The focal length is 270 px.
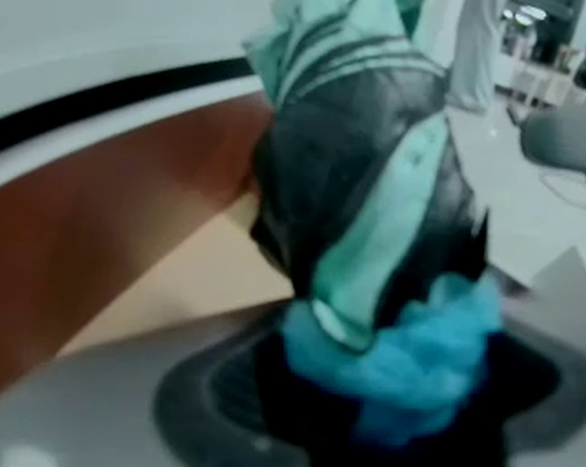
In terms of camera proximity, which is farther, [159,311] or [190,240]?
[190,240]

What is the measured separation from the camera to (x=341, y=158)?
67 millimetres

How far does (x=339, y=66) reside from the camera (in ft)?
0.206

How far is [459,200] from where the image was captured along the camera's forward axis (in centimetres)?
6.4

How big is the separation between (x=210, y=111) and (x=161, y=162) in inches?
1.42

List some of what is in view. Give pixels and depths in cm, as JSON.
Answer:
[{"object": "umbrella", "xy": [359, 188], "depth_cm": 6.5}]

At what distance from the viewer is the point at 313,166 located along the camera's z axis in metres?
0.071

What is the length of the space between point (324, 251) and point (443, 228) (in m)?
0.032

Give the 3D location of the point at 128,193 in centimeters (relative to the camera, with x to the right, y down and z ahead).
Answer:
(-8.0, -1.6, 13.2)

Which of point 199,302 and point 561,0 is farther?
point 561,0

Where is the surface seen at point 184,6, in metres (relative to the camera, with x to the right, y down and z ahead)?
(-0.052, -0.089, 0.092)

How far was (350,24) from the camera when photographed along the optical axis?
6.0cm

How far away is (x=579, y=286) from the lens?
13.6 centimetres

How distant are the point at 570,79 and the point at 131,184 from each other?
2.907 metres

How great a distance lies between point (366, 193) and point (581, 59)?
2.915m

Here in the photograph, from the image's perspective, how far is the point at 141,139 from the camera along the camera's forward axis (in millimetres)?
113

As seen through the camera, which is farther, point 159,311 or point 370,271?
point 159,311

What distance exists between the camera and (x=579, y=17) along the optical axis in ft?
3.650
